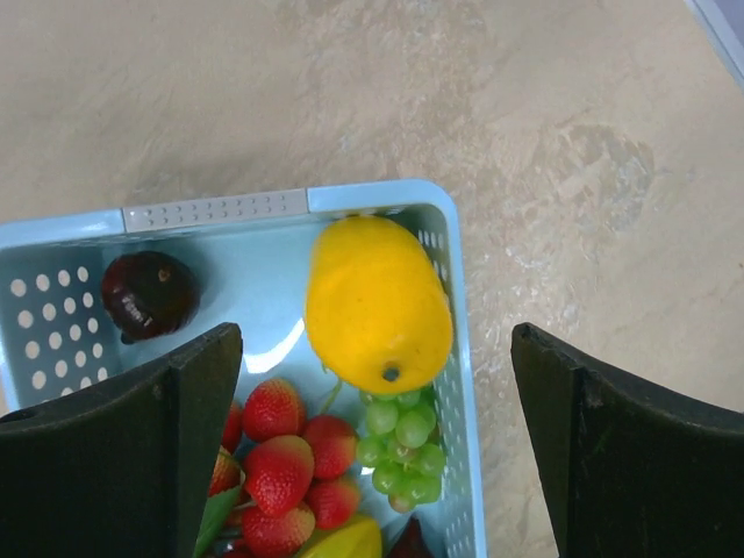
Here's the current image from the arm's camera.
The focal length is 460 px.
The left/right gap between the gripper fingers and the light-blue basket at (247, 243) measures 7.9 cm left.
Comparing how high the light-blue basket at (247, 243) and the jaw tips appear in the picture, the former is higher.
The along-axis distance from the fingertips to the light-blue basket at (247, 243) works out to 11.1 cm.
